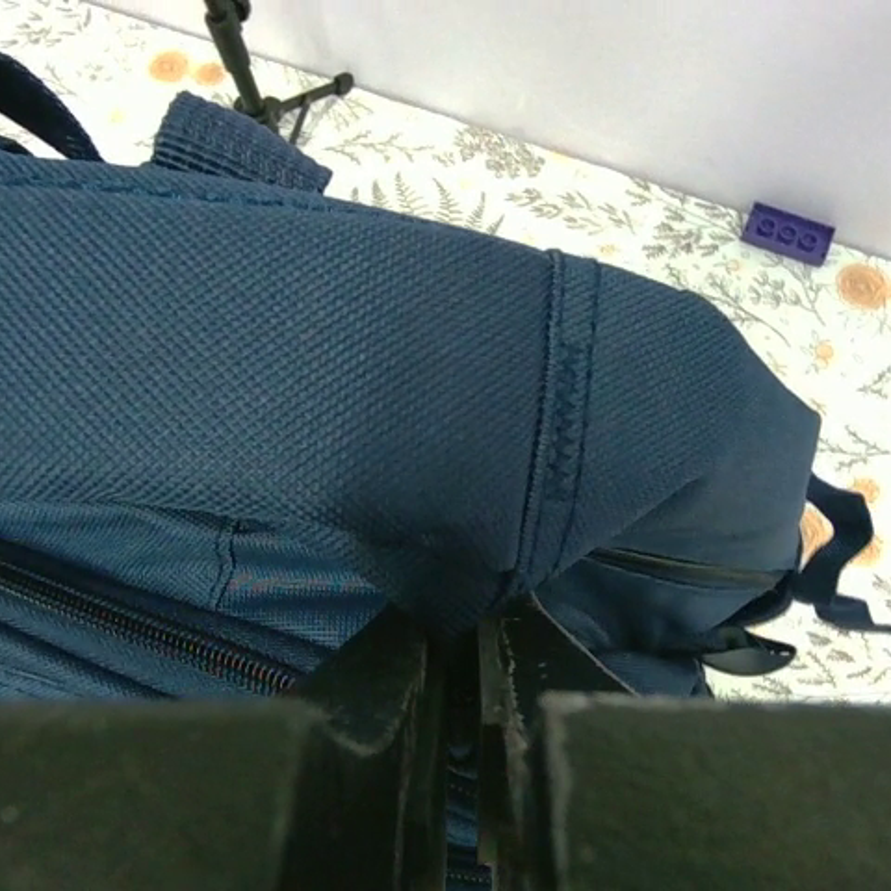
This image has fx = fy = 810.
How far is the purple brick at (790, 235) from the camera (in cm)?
59.6
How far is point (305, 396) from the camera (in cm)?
9.3
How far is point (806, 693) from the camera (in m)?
0.500
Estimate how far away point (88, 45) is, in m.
0.719
